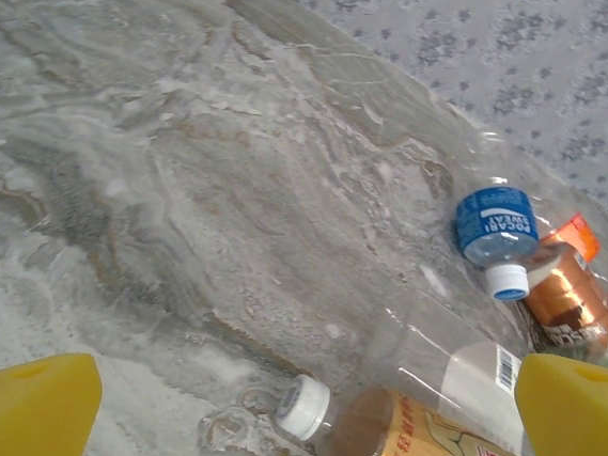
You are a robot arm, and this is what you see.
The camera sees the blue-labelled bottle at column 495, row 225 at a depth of 35 centimetres.
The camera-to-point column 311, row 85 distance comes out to 41 centimetres.
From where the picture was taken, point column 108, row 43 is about 33 centimetres away.
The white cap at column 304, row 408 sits 22 centimetres from the camera.
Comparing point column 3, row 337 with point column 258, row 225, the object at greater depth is point column 258, row 225.
